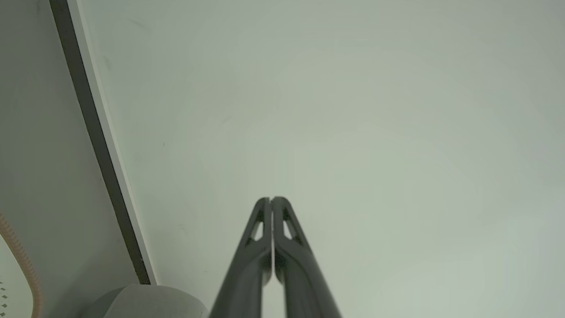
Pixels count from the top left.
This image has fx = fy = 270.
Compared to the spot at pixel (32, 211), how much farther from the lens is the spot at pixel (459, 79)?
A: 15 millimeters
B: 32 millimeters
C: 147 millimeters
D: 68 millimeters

C

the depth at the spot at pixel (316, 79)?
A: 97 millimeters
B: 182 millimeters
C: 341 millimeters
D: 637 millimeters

D

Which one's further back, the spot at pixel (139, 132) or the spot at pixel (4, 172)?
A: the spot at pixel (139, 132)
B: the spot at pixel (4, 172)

A

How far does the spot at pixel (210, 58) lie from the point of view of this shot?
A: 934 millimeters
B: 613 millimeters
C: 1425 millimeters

B

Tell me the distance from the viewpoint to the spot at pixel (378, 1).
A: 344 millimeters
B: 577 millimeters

B

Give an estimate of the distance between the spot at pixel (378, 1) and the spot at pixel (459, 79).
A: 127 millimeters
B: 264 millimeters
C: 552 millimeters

B

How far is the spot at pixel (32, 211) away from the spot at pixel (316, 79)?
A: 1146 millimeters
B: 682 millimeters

B

